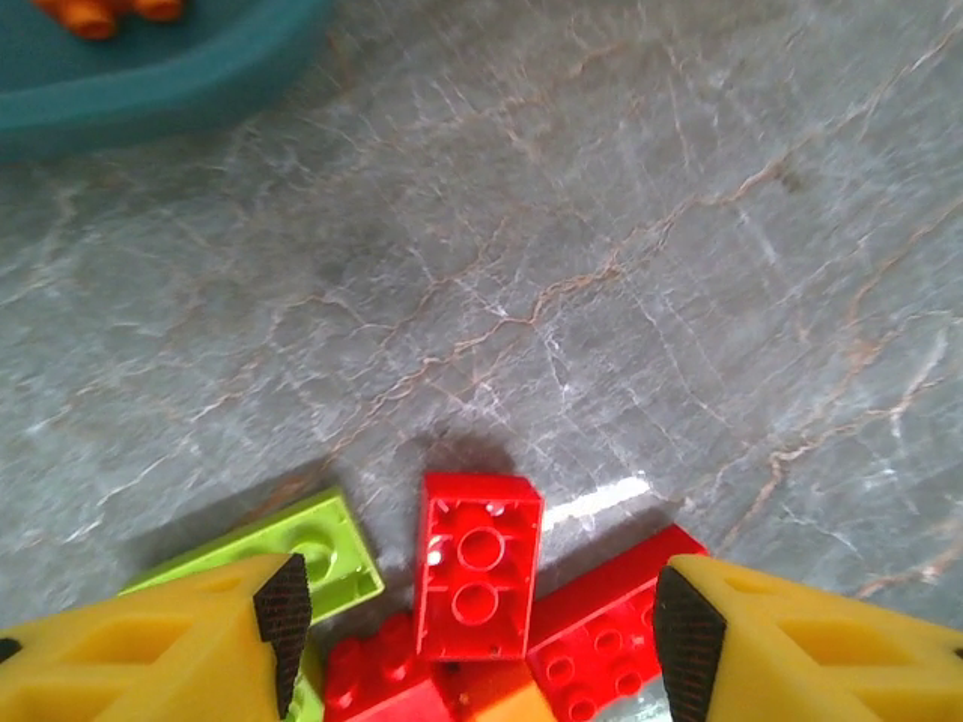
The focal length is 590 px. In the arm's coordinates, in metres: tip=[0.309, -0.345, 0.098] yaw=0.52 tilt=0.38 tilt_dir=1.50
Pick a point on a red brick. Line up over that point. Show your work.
Red brick: at (479, 564)
Going straight down, the gripper lands at: (421, 441)
Error right in the image ≈ 0.013 m
Error up in the image ≈ -0.030 m
Image right, in the arm's axes = (cos(yaw), sin(yaw)) = (cos(0.52), sin(0.52)) = (0.868, 0.497)
Image up, in the arm's axes = (-sin(yaw), cos(yaw)) = (-0.497, 0.868)
Move = error right · image right + error up · image up = 0.013 · (0.868, 0.497) + (-0.030) · (-0.497, 0.868) = (0.026, -0.020) m
Goal = tip + move = (0.309, -0.345) + (0.026, -0.020) = (0.335, -0.365) m
Distance to move = √(0.026² + (-0.020)²) = 0.033 m
Lined up to begin with (within 0.02 m)? 0.033 ≥ 0.02, so no
